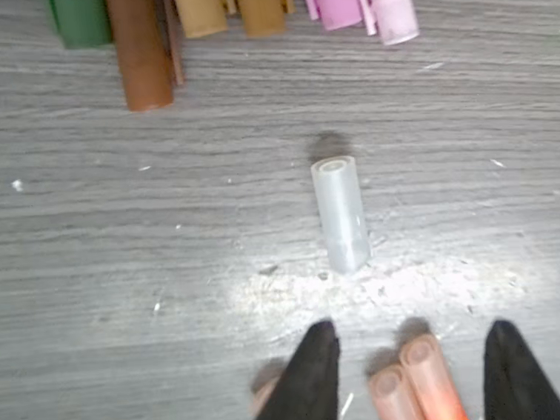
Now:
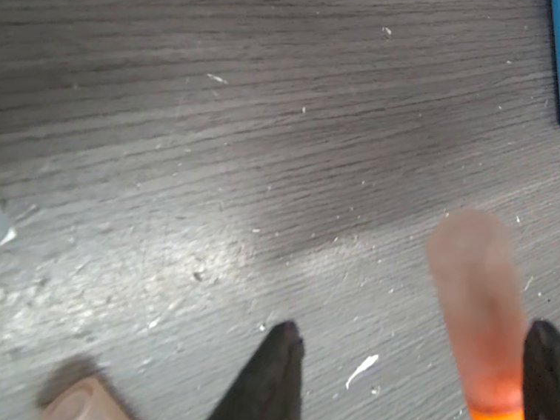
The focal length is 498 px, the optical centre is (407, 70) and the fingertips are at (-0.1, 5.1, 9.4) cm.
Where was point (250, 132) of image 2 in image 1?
[516, 205]
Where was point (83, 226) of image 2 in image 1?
[407, 256]
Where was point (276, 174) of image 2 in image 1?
[532, 241]
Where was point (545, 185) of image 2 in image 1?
out of view
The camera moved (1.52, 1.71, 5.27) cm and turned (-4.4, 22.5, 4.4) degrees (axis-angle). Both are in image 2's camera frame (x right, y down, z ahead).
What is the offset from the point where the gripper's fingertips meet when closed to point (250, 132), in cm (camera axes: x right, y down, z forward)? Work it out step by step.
In image 1: (516, 205)
Lens distortion: small
Corrected for the turn = (516, 205) rotated by (4.4, -22.5, -4.4) degrees = (326, 162)
Disparity in x = 326 − 250 = 76 px
Pixels from centre = 326 − 407 = -81 px
Depth = (focal length × move right − pixels from centre × move ahead) / disparity = (498 × 1.52 − (-81) × 5.27) / 76 = (756.96 − (-426.87)) / 76 = 1183.83 / 76 = 15.6 cm
Right of the camera = (x − centre x) × depth / focal length = (250 − 407) × 15.6 / 498 = -4.9 cm
Down from the camera = (y − centre y) × depth / focal length = (132 − 70) × 15.6 / 498 = 1.9 cm
Offset = (right, down, depth) − fingertips = (-4.9, 1.9, 15.6) − (-0.1, 5.1, 9.4) = (-4.8, -3.2, 6.2) cm
If I closed now, would that point be between the fingertips? no
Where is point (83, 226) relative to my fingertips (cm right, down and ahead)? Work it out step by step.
In image 1: (407, 256)
Lens distortion: small
Corrected for the turn = (407, 256) rotated by (4.4, -22.5, -4.4) degrees = (218, 233)
Disparity in x = 218 − 83 = 135 px
Pixels from centre = 218 − 407 = -189 px
Depth = (focal length × move right − pixels from centre × move ahead) / disparity = (498 × 1.52 − (-189) × 5.27) / 135 = (756.96 − (-996.03)) / 135 = 1752.99 / 135 = 13.0 cm
Right of the camera ≈ -8.5 cm
Down from the camera ≈ 3.8 cm
Offset = (right, down, depth) − fingertips = (-8.5, 3.8, 13.0) − (-0.1, 5.1, 9.4) = (-8.4, -1.3, 3.6) cm
If I closed now, would that point be between the fingertips? no
